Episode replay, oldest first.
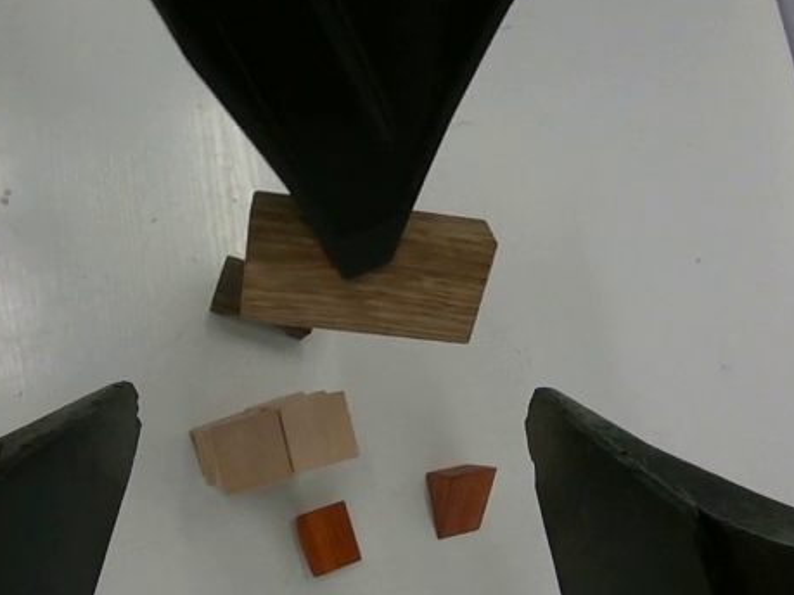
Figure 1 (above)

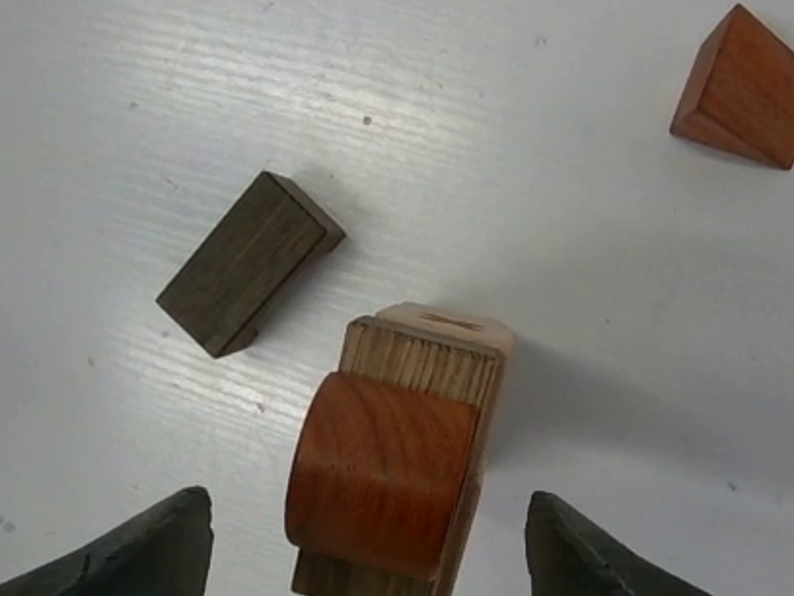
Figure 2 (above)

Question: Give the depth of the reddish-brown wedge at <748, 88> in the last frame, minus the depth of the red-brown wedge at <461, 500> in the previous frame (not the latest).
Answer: -18.4 centimeters.

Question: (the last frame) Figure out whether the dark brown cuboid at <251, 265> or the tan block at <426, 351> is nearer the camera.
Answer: The tan block.

